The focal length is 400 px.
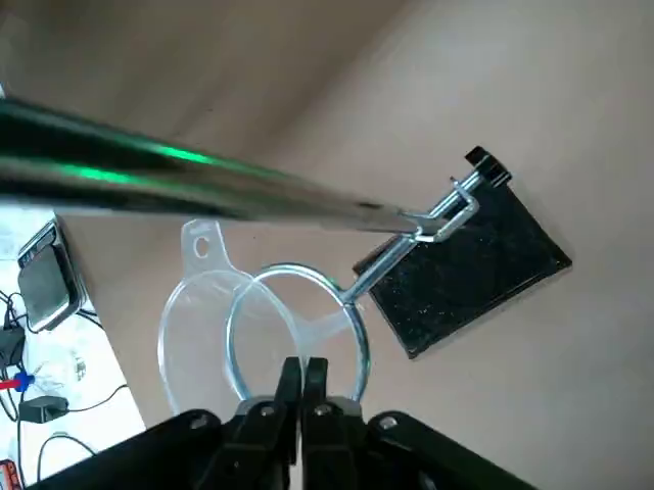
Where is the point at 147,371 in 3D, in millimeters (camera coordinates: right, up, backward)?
(-320, -213, -697)

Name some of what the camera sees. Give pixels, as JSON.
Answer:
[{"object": "ring", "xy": [362, 351]}]

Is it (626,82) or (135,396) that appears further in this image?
(135,396)

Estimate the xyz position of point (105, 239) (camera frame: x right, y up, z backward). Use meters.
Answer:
(-0.421, 0.021, -0.744)

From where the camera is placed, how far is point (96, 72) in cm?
75.7

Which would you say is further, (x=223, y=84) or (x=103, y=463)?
(x=223, y=84)

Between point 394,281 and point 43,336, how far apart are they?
78.2 cm

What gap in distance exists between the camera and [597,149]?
40.0cm

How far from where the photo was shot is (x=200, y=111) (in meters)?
0.638

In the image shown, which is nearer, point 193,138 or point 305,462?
point 305,462

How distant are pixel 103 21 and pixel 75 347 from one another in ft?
2.093

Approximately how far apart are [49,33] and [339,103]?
0.717 m

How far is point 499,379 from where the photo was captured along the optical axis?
0.444 metres

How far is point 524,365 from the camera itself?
43.2cm

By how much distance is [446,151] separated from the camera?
467mm

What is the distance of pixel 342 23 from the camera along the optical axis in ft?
1.725

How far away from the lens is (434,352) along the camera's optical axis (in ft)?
1.560

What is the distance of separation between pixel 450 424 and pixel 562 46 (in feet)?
1.433
